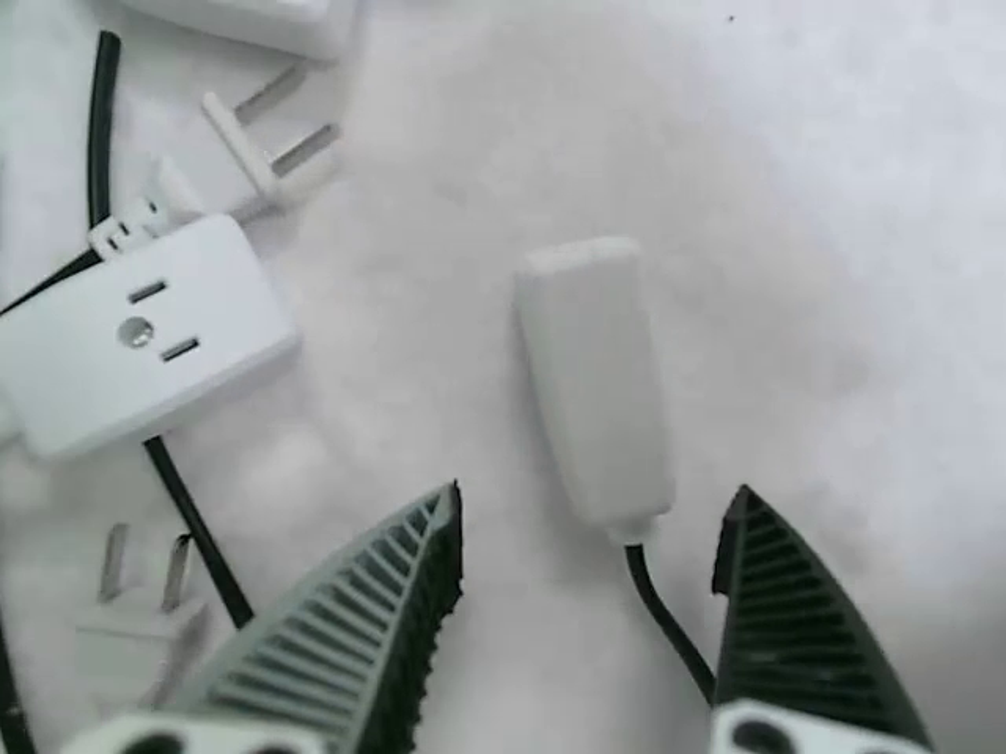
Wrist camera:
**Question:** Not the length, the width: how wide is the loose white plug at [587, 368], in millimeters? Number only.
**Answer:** 27

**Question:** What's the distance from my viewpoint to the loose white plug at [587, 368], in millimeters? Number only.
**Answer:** 154

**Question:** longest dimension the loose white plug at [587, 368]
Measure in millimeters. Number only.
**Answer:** 67

